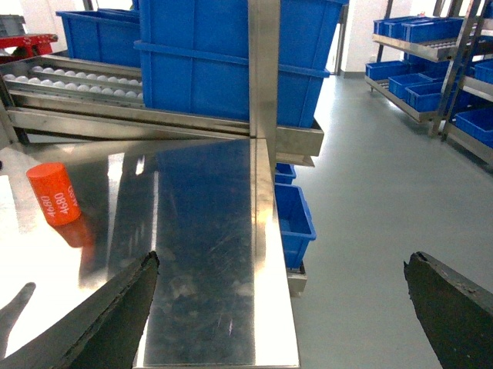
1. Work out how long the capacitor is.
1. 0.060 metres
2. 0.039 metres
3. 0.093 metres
3.
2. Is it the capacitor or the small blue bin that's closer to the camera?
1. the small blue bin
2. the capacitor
2.
